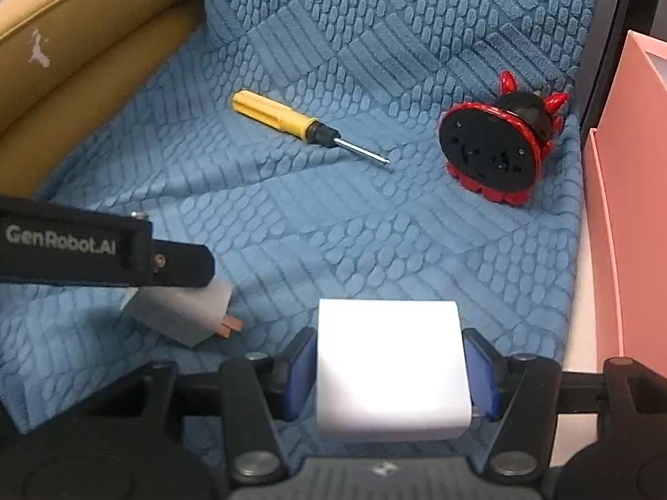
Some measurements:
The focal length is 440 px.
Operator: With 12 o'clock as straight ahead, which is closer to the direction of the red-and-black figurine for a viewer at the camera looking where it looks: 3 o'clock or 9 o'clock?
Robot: 3 o'clock
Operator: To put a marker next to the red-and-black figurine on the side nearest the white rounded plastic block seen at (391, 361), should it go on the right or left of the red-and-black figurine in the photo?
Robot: left
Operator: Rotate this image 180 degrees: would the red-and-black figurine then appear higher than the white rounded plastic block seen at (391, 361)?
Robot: no
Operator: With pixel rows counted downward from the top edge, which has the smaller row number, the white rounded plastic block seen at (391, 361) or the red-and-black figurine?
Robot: the red-and-black figurine
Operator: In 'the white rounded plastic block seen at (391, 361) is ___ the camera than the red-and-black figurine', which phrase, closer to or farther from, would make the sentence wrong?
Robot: farther from
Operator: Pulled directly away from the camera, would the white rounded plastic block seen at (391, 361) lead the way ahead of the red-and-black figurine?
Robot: no
